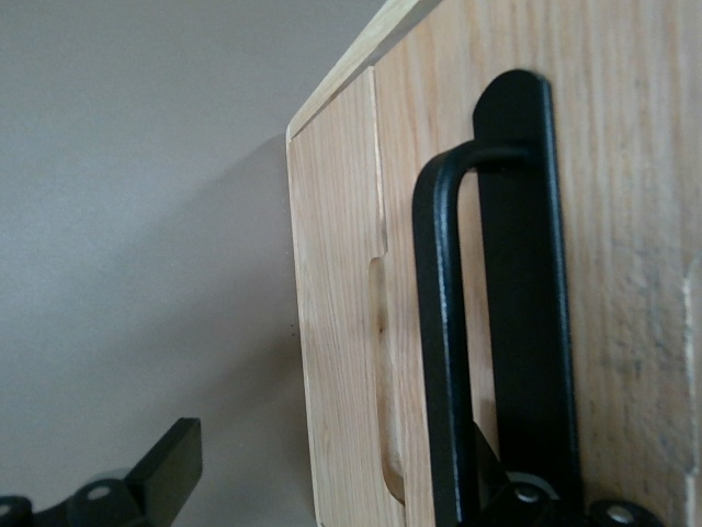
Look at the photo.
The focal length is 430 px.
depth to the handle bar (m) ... 0.100
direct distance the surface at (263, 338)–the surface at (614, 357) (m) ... 0.275
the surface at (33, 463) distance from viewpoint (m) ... 0.279
